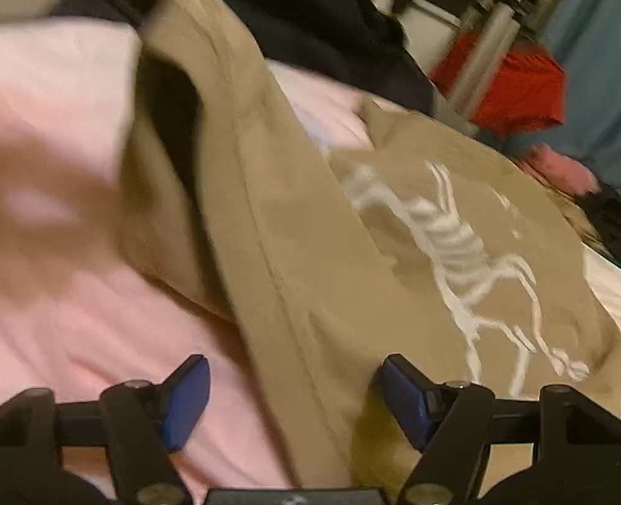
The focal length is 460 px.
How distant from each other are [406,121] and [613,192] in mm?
1049

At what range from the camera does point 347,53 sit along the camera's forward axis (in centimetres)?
55.7

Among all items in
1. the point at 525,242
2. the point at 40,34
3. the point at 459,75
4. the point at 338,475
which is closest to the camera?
the point at 338,475

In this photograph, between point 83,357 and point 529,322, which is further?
point 529,322

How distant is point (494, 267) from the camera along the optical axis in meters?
0.271

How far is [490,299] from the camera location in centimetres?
26.0

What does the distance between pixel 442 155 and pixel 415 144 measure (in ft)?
0.120

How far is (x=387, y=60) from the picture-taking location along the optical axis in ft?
1.928

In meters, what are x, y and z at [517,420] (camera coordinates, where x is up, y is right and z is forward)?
(-0.035, 0.044, 0.085)

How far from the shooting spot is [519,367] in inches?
9.48

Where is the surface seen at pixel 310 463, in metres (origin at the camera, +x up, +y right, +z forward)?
(-0.069, 0.000, 0.139)

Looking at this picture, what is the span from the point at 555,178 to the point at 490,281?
3.800 ft

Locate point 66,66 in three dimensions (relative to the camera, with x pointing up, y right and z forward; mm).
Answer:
(168, -218, 345)

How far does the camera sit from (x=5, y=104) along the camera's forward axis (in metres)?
0.262

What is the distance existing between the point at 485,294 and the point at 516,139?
1246 millimetres

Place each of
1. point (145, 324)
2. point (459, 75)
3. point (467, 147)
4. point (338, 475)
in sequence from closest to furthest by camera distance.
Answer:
point (338, 475) → point (145, 324) → point (467, 147) → point (459, 75)

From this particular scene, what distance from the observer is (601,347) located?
0.931 ft

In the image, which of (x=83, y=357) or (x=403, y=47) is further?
(x=403, y=47)

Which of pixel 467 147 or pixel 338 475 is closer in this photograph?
pixel 338 475

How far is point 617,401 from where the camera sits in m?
0.243

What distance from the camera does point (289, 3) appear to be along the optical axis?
1.696ft

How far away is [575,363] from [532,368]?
50 millimetres

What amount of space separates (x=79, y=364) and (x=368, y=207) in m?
0.175
